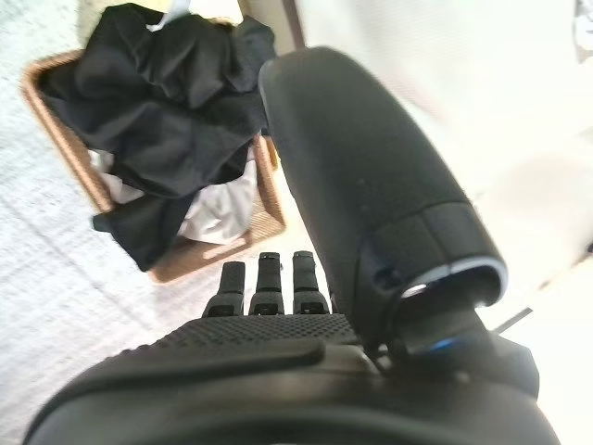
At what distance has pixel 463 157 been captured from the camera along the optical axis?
44.4 cm

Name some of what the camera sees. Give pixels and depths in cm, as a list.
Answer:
- black garment (166, 103): 45.0 cm

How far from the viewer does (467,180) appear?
18.79 inches

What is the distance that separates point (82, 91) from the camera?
0.420m

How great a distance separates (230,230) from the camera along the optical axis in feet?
1.964

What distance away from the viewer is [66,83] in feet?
1.355

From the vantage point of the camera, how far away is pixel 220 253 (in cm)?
63.0

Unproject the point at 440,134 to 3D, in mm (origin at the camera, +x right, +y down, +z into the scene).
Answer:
(212, -118, 412)

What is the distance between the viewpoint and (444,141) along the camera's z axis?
419mm

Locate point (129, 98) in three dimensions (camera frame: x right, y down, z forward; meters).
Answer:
(-0.249, -0.181, 0.440)

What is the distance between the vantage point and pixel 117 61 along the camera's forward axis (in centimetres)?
40.2
